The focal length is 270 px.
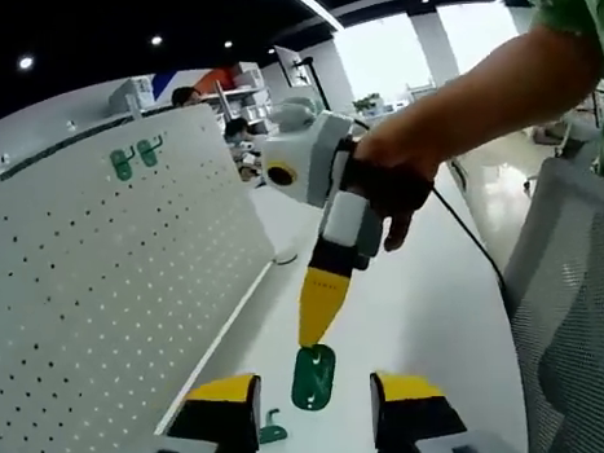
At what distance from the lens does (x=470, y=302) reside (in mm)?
291

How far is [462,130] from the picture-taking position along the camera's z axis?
0.645 feet

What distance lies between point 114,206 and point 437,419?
1.252 feet

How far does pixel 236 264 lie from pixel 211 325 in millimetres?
127

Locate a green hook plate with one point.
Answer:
[312,377]

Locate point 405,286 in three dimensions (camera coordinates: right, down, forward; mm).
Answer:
(151, 86, 372)

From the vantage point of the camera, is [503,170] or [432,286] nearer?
[432,286]

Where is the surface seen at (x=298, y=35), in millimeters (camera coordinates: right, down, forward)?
(-114, -3931, 4623)

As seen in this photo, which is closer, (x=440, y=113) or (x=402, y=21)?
(x=440, y=113)

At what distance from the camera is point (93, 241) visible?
0.857 feet

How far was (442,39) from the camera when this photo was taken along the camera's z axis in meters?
3.959

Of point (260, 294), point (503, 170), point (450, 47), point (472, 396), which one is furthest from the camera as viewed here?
point (450, 47)

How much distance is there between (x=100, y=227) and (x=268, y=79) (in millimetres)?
5797

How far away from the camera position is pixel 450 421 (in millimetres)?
59

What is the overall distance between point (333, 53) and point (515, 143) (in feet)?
12.452

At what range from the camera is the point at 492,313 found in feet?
0.845

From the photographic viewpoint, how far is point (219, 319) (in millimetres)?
427

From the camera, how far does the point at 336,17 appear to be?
4.072m
